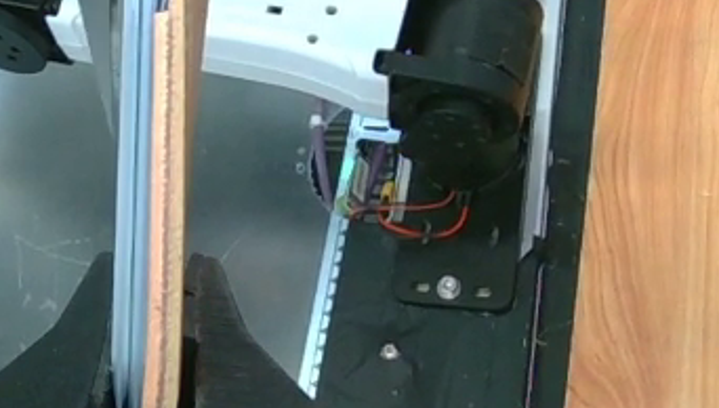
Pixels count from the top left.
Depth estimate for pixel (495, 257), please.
54.5 centimetres
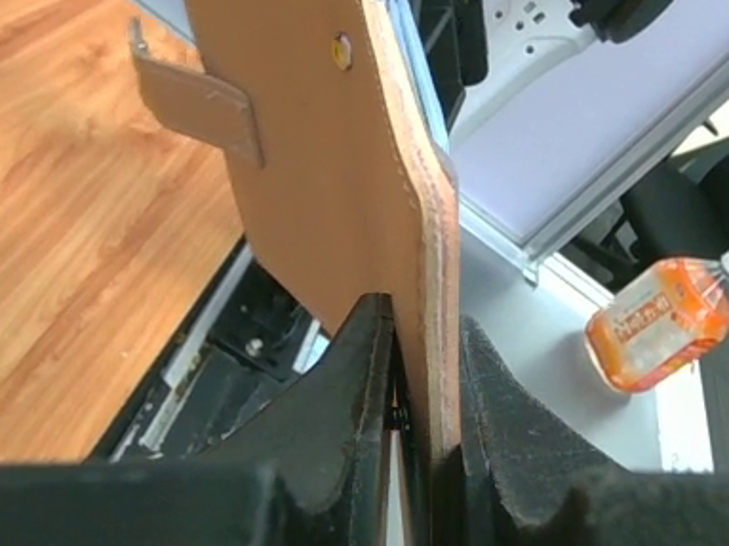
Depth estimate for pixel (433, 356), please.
11.1 centimetres
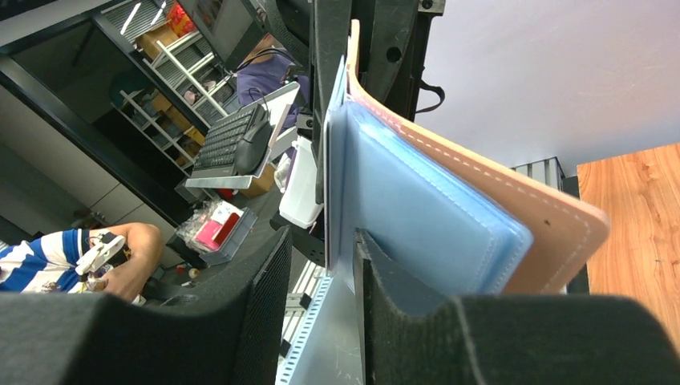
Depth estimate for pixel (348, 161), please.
13.5 centimetres
